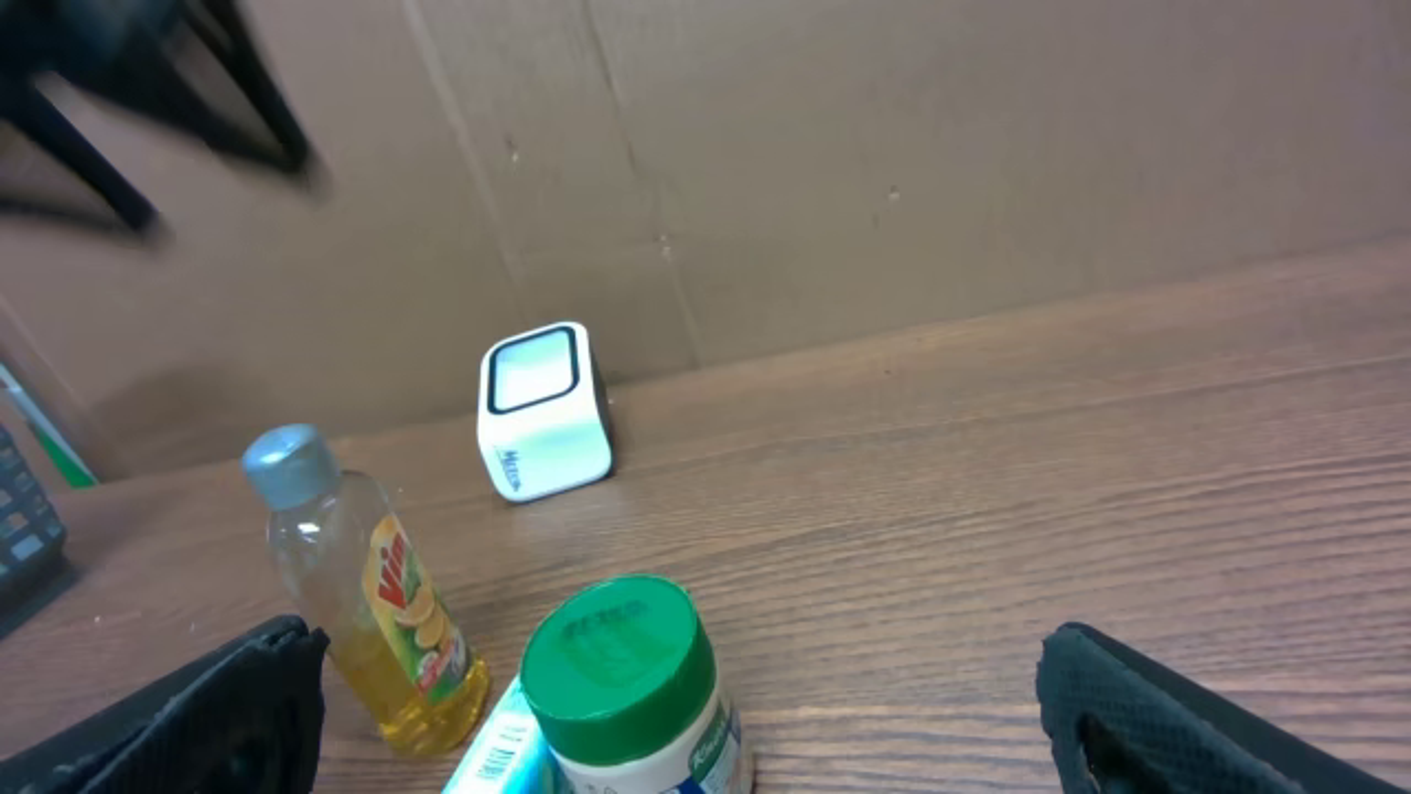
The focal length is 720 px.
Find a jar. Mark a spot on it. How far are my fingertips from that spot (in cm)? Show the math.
Where the fingertips would meet: pixel (697, 656), depth ≈ 9.5 cm
Jar: pixel (625, 693), depth ≈ 22.9 cm
Forward = object depth − fingertip depth = 22.9 − 9.5 = 13.4 cm
Right of the fingertips ≈ -2.4 cm
Down from the fingertips ≈ 6.1 cm
Distance = √(forward² + right² + down²) = √(13.4² + (-2.4)² + 6.1²) = 14.9 cm
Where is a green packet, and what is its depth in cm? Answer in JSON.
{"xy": [497, 759], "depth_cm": 26.2}
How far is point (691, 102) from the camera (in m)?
0.556
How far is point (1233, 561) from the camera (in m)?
0.307
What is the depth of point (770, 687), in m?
0.319
